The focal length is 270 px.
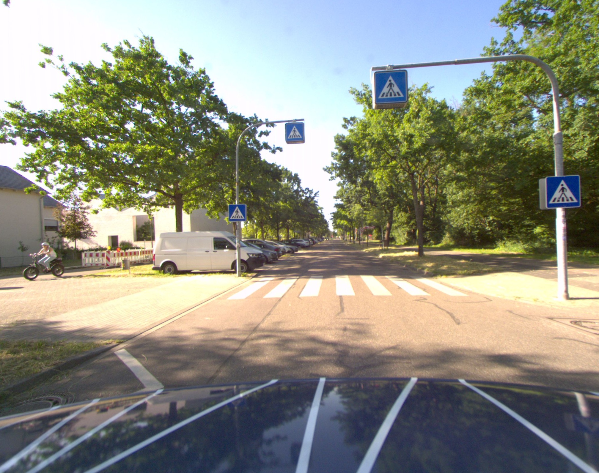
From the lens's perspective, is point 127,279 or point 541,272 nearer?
point 541,272

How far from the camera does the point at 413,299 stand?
6979 mm

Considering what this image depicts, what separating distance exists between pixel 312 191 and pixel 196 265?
2061 inches

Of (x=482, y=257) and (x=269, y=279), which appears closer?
(x=269, y=279)

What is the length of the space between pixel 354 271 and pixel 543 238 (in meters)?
15.7

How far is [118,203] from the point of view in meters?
20.1

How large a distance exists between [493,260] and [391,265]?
579cm

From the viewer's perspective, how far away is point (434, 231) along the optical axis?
35217mm

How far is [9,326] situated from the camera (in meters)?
6.52

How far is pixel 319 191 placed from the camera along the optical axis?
6231cm

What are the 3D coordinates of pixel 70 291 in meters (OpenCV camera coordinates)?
(-8.24, 2.01, 10.61)

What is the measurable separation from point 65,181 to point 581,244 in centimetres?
3019

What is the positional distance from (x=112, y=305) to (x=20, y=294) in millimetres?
5218

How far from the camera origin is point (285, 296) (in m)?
8.06

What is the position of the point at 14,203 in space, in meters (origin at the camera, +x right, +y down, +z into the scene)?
(-24.89, -2.86, 26.39)

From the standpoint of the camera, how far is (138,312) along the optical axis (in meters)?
7.14

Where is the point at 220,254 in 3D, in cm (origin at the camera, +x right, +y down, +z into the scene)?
(-361, 86, 1300)

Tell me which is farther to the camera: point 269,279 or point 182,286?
point 269,279

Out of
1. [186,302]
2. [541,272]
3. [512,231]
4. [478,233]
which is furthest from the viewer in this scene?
[512,231]

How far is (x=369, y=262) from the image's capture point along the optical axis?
18.2m

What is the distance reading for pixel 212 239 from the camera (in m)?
13.2

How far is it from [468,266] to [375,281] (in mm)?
5300

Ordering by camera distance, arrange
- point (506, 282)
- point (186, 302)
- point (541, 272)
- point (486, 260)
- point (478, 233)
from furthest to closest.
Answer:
point (478, 233) > point (486, 260) > point (541, 272) > point (506, 282) > point (186, 302)
